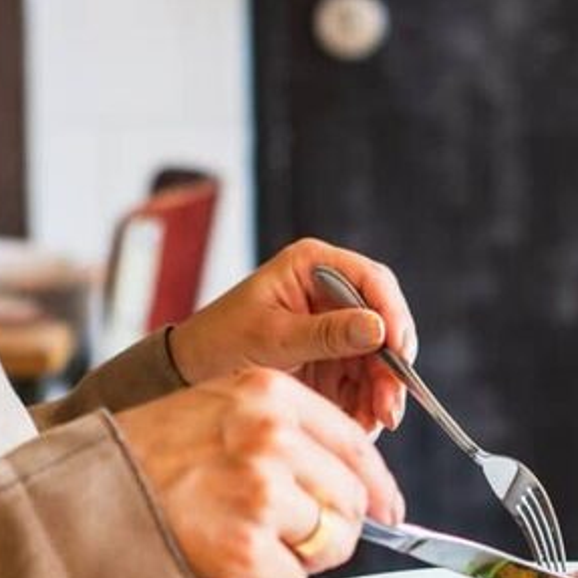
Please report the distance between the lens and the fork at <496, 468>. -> It's about 1551 millimeters away.
